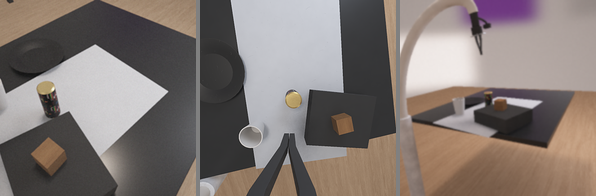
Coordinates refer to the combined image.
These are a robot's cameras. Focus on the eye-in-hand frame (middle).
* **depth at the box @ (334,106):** 47.6 centimetres.
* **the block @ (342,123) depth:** 43.0 centimetres.
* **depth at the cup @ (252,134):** 50.8 centimetres.
